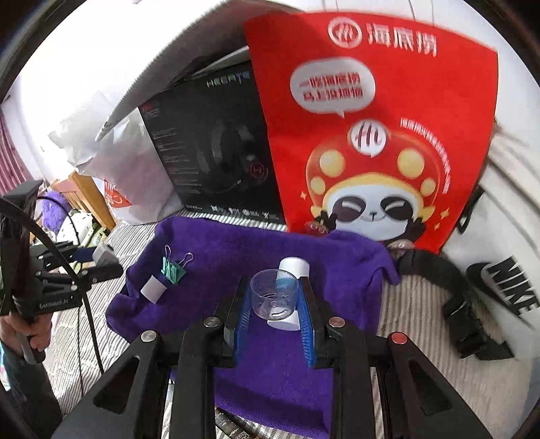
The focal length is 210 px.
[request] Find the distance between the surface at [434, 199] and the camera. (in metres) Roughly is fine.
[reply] 0.17
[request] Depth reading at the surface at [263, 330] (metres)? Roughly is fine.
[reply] 0.21
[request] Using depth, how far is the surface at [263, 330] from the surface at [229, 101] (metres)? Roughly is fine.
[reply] 0.26
